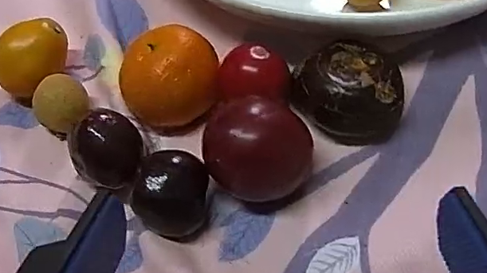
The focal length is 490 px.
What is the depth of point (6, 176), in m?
0.197
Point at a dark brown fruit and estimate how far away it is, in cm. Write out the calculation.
Location: (349, 90)
Edges: (307, 58), (397, 128)
Size in the image = sqrt((397 - 307)**2 + (128 - 58)**2) = 114 px
True size ~ 4.7 cm
Distance from the camera = focal length * true size / size in the image = 490 * 4.7 / 114 = 20.2 cm
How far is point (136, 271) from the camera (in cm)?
16.6
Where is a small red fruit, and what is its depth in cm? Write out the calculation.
Location: (253, 70)
Edges: (218, 73), (289, 73)
Size in the image = 289 - 218 = 71 px
True size ~ 2.9 cm
Distance from the camera = focal length * true size / size in the image = 490 * 2.9 / 71 = 20.0 cm
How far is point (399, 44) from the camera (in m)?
0.231
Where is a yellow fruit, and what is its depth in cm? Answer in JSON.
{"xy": [30, 56], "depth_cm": 21.4}
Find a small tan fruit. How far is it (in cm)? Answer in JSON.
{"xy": [60, 103], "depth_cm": 20.2}
